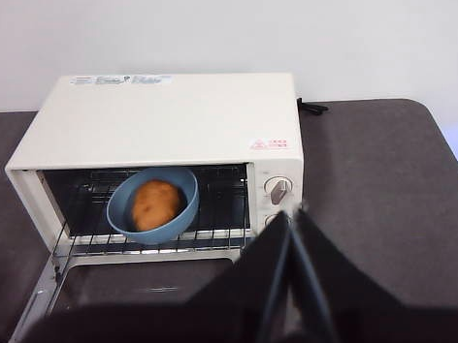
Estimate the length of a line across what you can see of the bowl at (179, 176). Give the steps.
True span ≈ 11.4 cm
Opposite edges: (107, 205), (198, 205)
Apparent span = 198 - 107 = 91 px
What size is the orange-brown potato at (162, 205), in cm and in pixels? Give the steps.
True span ≈ 5.7 cm
Opposite edges: (133, 205), (179, 205)
Apparent span = 179 - 133 = 46 px
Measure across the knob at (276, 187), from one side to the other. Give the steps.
True span ≈ 3.1 cm
Opposite edges: (267, 180), (284, 195)
Apparent span = √((284 - 267)² + (195 - 180)²) = 23 px
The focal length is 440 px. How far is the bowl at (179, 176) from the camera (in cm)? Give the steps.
Depth = focal length × true span / apparent span = 440 × 11.4 / 91 = 55.1 cm
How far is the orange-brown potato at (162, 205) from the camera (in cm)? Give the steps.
Depth = focal length × true span / apparent span = 440 × 5.7 / 46 = 54.5 cm
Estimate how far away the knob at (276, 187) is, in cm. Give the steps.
Depth = focal length × true span / apparent span = 440 × 3.1 / 23 = 59.3 cm
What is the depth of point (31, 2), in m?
0.784
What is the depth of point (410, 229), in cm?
73.1
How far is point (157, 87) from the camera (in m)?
0.657
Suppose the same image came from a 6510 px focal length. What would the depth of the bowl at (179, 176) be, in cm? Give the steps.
Depth = focal length × true span / apparent span = 6510 × 11.4 / 91 = 815.5 cm
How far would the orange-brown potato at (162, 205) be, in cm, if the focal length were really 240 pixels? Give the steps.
Depth = focal length × true span / apparent span = 240 × 5.7 / 46 = 29.7 cm
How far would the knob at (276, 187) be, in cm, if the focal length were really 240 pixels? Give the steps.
Depth = focal length × true span / apparent span = 240 × 3.1 / 23 = 32.3 cm
